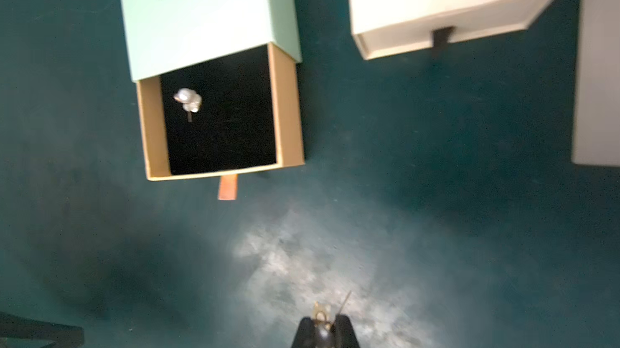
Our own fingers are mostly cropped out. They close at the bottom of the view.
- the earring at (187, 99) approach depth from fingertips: 10.3 centimeters
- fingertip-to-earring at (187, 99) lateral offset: left by 7.9 centimeters
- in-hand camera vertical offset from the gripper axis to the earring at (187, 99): up by 5.3 centimeters
